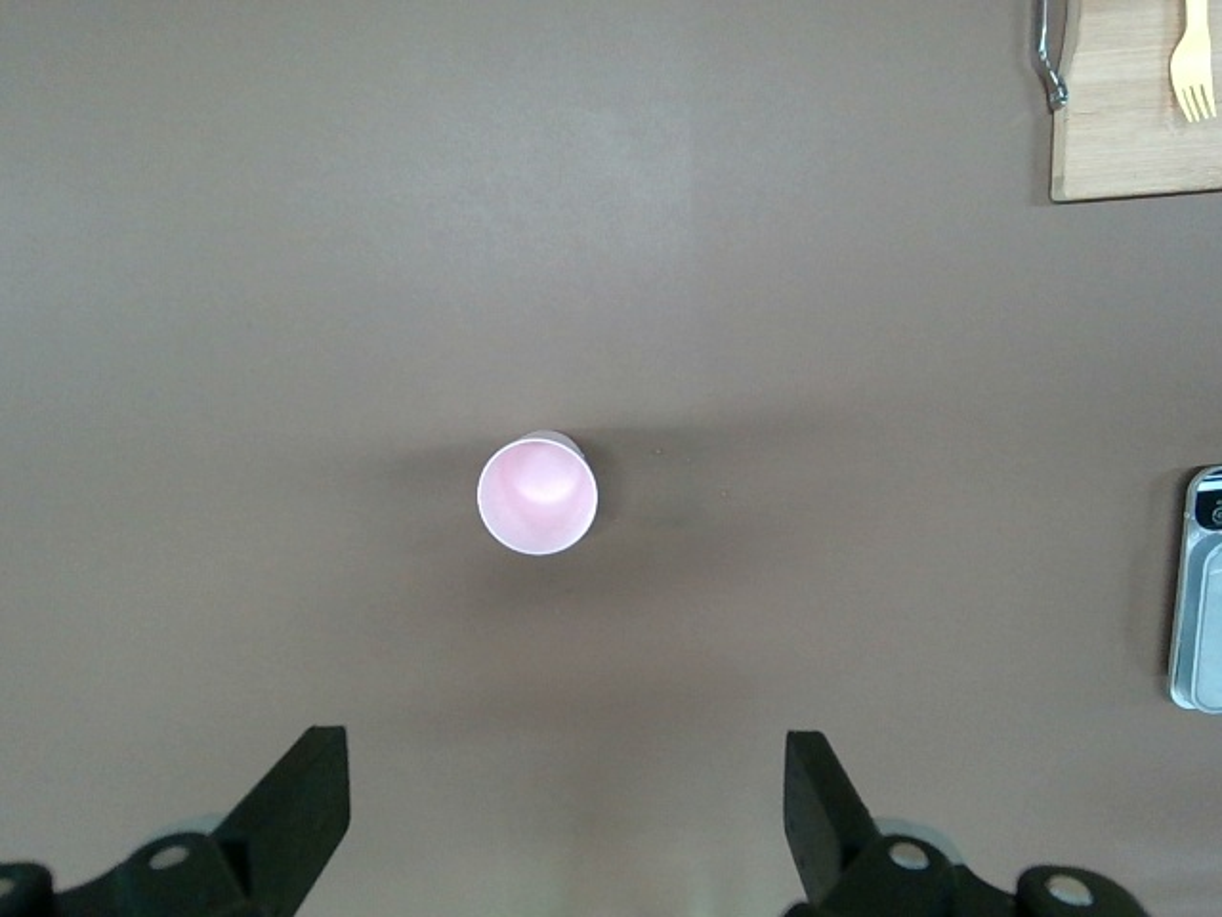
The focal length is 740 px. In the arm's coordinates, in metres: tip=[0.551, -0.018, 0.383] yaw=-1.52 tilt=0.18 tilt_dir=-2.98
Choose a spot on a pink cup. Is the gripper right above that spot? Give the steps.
Pink cup: pixel (537, 495)
Spot straight below the gripper: (591, 412)
Gap right in the picture: about -0.041 m
Gap up in the picture: about -0.058 m
Picture right, in the arm's axes = (cos(yaw), sin(yaw)) = (cos(-1.52), sin(-1.52)) = (0.051, -0.999)
Picture up, in the arm's axes = (-sin(yaw), cos(yaw)) = (0.999, 0.051)
Move = gap right * picture right + gap up * picture up = -0.041 * (0.051, -0.999) + (-0.058) * (0.999, 0.051) = (-0.060, 0.038) m
Target = tip + move = (0.551, -0.018) + (-0.060, 0.038) = (0.491, 0.020) m
Length of the move = sqrt((-0.060)^2 + 0.038^2) = 0.071 m
Lined up (within 0.02 m)? 0.071 >= 0.02, so no
